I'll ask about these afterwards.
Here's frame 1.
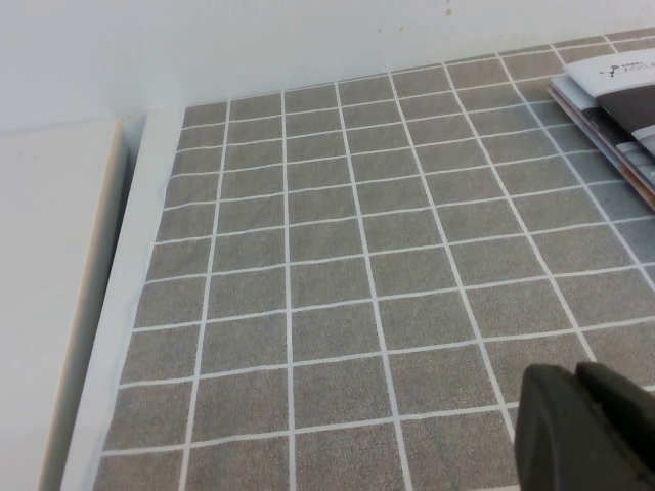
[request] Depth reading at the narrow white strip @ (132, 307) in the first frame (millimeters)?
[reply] 399 millimetres.
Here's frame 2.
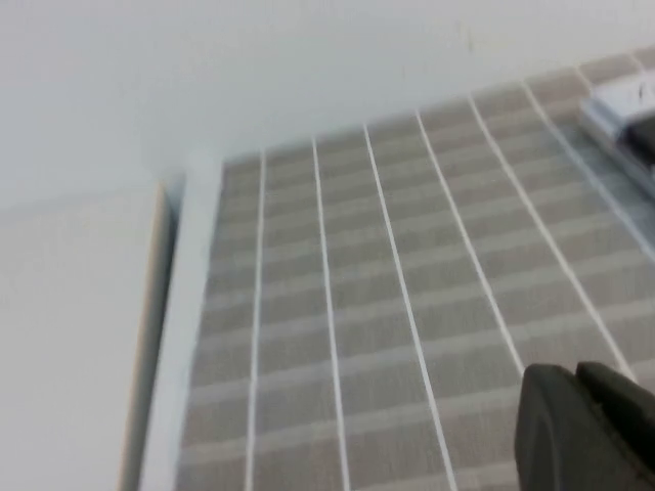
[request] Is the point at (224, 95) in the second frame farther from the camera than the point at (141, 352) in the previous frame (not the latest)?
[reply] Yes.
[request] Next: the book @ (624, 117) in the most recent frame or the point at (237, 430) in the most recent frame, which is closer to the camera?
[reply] The point at (237, 430) in the most recent frame.
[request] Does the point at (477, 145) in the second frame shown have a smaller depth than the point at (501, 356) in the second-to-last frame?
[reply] No.
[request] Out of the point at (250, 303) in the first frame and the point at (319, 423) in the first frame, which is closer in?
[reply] The point at (319, 423) in the first frame.
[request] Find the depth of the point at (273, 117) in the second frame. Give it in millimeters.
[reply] 591 millimetres.
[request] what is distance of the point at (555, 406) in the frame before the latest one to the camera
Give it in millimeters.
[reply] 92 millimetres.
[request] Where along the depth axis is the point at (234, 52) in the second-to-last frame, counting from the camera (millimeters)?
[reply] 562 millimetres.
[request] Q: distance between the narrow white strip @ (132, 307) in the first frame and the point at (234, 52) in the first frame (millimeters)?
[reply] 275 millimetres.
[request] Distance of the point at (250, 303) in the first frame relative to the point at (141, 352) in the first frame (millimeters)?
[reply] 70 millimetres.
